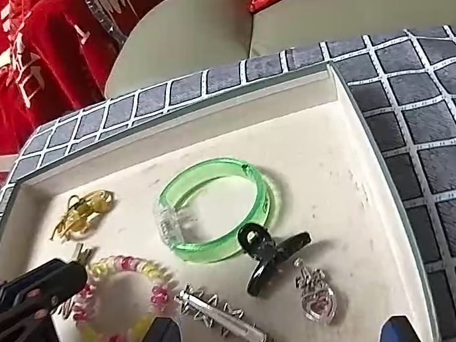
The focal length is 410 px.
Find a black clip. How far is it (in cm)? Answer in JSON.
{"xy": [254, 238], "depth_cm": 21.8}
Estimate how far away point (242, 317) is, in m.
0.208
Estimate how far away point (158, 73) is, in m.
0.562
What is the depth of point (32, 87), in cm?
71.6
